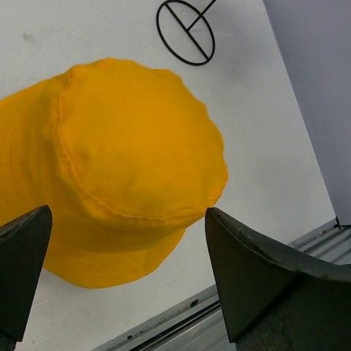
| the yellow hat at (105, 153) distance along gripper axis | 4.6 centimetres |
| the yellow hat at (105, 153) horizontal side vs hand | Left |
